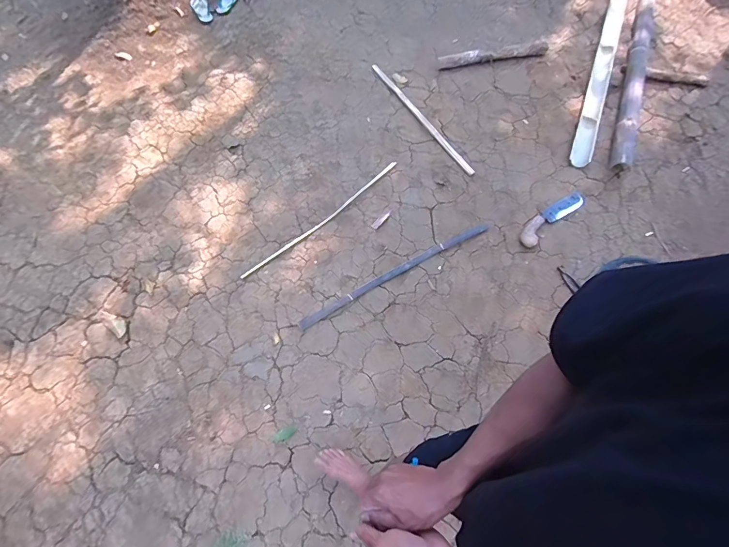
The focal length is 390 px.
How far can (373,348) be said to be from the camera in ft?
4.883

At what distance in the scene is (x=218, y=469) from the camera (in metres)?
1.301

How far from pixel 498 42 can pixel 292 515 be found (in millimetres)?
2505

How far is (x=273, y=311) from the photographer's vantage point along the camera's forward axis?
61.85 inches

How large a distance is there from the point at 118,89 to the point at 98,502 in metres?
2.086

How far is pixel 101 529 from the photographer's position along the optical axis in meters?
1.236

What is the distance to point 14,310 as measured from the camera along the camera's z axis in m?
1.646

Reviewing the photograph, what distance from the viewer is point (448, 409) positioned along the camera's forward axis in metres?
1.361

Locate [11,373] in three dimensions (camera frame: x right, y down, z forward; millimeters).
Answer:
(-1384, 394, 1522)

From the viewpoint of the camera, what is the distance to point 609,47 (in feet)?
6.771

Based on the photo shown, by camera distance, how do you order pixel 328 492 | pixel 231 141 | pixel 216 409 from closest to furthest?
pixel 328 492
pixel 216 409
pixel 231 141

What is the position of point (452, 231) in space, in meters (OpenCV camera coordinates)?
(0.380, -0.181, 1.678)

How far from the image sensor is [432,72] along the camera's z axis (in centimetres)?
212.7

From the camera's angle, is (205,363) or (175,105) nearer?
(205,363)

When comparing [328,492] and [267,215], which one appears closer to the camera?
[328,492]

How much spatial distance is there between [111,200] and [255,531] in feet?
5.236

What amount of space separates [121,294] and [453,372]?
4.605 ft

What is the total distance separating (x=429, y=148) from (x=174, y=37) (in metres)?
1.713

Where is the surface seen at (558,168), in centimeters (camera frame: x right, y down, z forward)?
(88.6, -47.8, 176.8)

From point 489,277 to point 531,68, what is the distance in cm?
127.9

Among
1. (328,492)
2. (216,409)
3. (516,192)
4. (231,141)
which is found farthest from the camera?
(231,141)

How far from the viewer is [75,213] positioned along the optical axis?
6.053 feet
